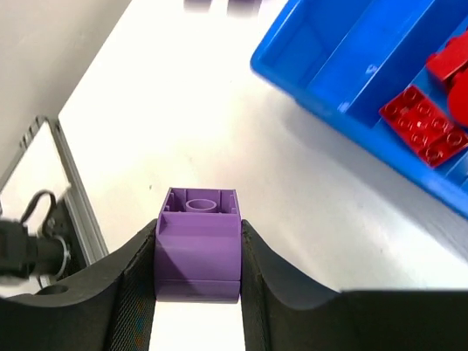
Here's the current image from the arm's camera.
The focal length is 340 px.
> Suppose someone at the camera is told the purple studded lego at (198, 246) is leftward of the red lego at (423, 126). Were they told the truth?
Yes.
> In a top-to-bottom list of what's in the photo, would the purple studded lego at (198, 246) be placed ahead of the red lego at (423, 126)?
No.
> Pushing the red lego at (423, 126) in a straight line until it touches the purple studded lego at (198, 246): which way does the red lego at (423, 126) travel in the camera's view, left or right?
Left.
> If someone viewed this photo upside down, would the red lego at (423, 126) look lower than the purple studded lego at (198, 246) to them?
Yes.
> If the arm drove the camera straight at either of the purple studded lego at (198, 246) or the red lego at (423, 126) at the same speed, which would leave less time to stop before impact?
The purple studded lego.
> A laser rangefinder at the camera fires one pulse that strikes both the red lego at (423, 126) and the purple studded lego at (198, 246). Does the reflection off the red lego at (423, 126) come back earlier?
No.
